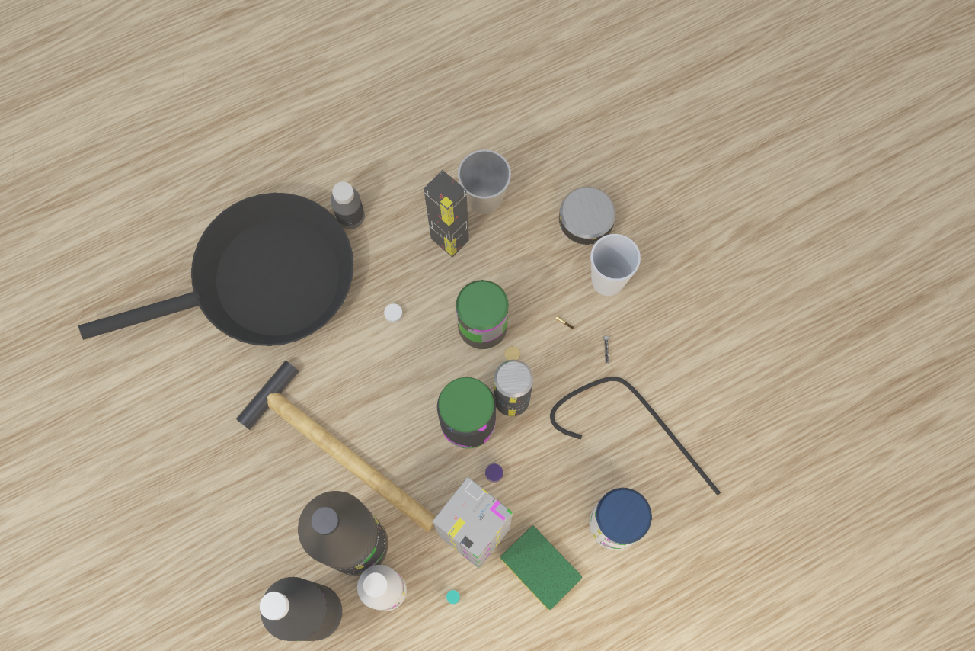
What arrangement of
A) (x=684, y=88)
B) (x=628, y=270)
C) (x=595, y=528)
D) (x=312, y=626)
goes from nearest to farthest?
1. (x=312, y=626)
2. (x=595, y=528)
3. (x=628, y=270)
4. (x=684, y=88)

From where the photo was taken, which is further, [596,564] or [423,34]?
[423,34]

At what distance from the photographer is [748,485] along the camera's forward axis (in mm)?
1538

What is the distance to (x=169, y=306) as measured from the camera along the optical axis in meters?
1.562

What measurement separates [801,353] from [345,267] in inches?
27.20

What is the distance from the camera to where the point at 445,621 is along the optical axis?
4.876 ft

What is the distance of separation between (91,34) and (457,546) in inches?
40.70

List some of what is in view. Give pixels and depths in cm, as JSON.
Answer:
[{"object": "box", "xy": [473, 522], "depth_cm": 131.1}]

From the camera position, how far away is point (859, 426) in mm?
1562

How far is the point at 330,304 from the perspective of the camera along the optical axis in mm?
1610

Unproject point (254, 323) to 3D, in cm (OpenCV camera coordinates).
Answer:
(-34.8, -0.3, 160.4)

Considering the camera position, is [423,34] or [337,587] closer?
[337,587]

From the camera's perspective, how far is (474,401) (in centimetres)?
144.5

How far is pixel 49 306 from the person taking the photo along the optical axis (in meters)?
1.616

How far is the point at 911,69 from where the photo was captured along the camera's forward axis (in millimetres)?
1725

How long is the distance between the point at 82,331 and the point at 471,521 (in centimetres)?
64.0

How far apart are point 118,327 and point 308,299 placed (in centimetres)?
27.4

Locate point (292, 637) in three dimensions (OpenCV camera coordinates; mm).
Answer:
(-235, 376, 1294)
